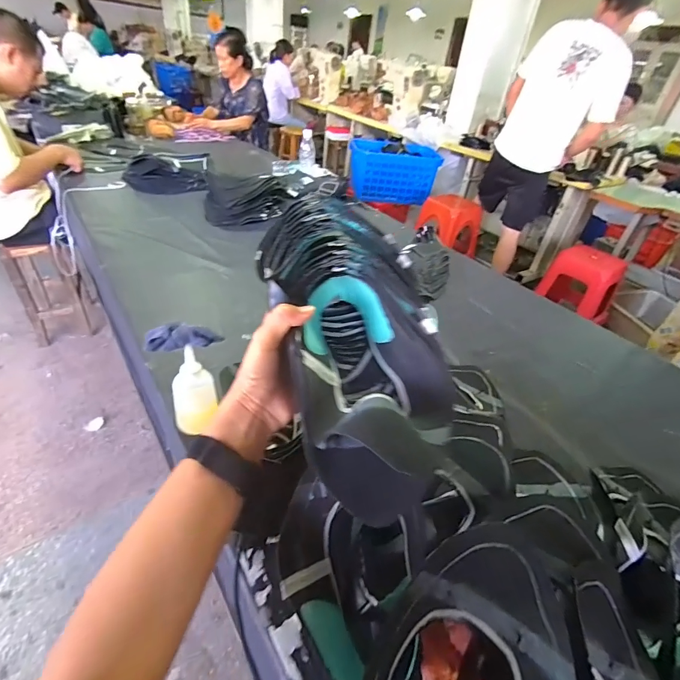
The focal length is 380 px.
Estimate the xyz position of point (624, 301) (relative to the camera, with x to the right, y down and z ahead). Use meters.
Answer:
(1.579, -0.215, 2.102)

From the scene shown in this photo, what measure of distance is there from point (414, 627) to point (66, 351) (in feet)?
5.978

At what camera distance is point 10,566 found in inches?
40.08

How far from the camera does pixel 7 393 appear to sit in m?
1.438

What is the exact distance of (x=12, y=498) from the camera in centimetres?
114.5

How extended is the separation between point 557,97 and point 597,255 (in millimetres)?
787

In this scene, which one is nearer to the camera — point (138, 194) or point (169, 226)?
point (169, 226)

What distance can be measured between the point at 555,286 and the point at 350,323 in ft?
6.555

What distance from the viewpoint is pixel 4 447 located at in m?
1.276

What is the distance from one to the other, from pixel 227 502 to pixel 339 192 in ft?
4.776

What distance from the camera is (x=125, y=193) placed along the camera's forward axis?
1380 millimetres

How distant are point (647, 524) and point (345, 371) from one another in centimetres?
45.3

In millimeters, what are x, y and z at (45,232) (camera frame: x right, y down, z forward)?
(-1125, -413, 1449)

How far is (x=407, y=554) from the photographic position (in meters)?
0.375

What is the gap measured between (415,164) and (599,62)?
1183 mm

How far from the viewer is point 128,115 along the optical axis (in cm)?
204.9

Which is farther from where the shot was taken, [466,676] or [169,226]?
[169,226]

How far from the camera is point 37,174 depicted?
1.300m

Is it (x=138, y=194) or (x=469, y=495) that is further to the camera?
(x=138, y=194)

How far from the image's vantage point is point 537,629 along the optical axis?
304 mm

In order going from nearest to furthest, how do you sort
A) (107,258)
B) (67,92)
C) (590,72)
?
(107,258) < (590,72) < (67,92)

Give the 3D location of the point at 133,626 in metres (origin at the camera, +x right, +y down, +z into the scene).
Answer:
(-0.132, 0.183, 0.242)

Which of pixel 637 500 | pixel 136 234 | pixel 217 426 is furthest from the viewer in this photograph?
pixel 136 234
